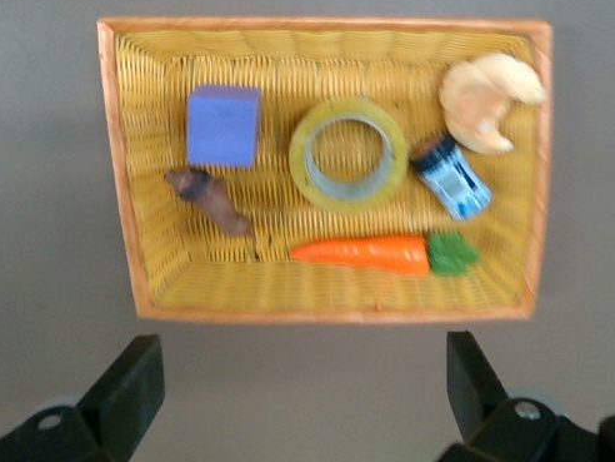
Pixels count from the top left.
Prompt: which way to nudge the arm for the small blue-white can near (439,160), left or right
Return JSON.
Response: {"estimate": "right"}

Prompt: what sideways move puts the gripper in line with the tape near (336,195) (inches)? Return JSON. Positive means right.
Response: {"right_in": 0.5}

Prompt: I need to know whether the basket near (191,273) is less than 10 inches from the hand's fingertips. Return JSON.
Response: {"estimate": false}

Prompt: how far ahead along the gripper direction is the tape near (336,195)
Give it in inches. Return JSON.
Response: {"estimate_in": 12.5}

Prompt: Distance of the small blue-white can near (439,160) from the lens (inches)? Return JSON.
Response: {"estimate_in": 18.4}

